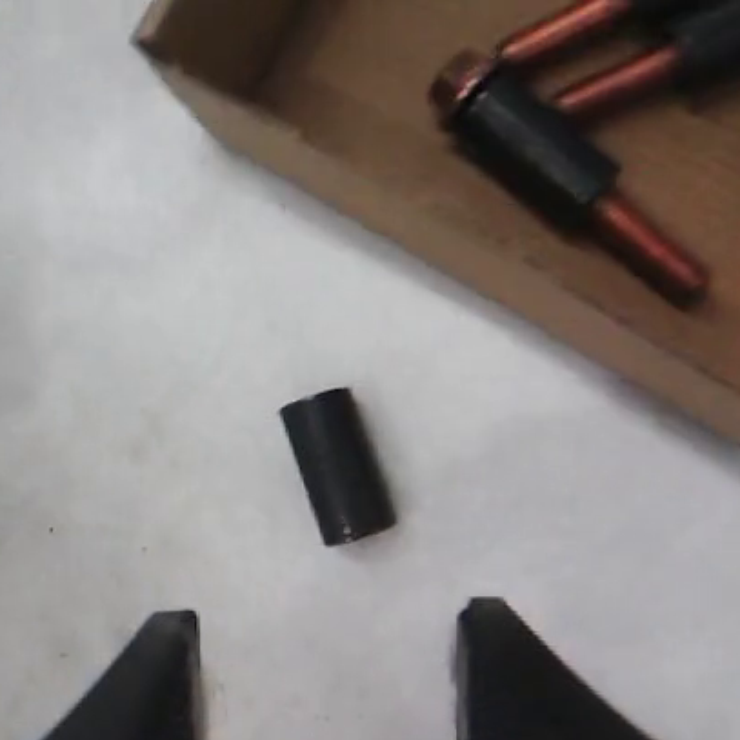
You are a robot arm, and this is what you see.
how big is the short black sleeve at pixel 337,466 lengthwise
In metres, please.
0.033
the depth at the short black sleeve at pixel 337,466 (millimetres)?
199
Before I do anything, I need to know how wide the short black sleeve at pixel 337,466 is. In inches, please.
0.7
